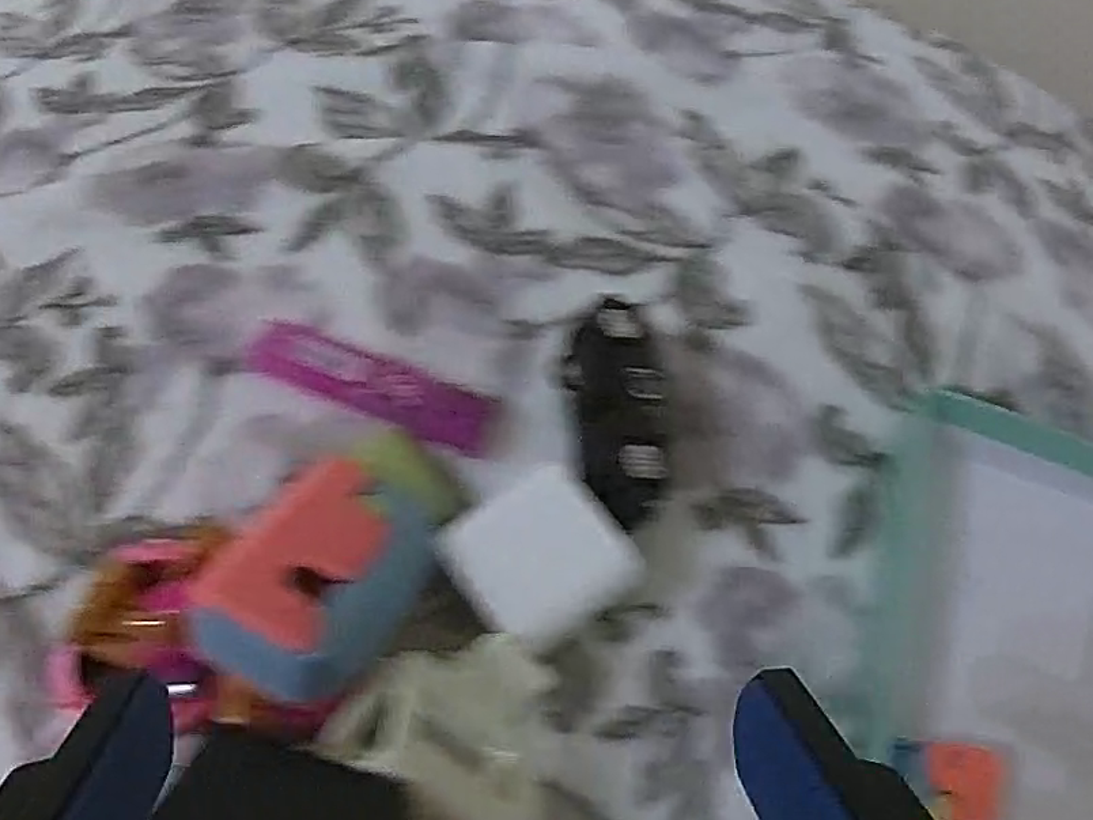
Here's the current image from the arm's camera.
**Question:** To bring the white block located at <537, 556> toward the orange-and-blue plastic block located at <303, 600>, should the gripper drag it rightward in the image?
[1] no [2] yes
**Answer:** [1]

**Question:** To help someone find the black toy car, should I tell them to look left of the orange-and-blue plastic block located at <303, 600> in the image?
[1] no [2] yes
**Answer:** [1]

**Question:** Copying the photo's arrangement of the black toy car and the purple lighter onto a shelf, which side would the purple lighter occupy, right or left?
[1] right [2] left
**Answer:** [2]

